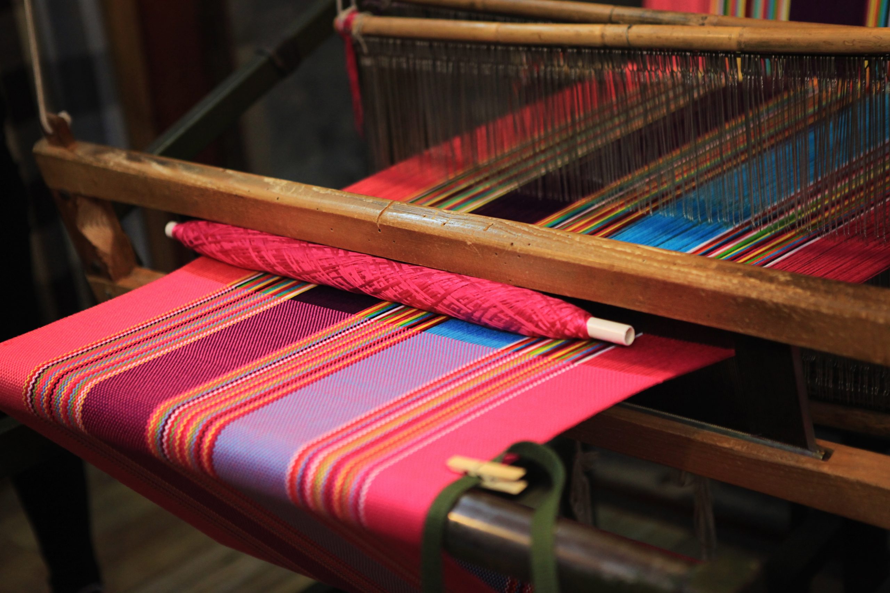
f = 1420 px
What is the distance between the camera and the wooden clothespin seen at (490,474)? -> 102.8 cm
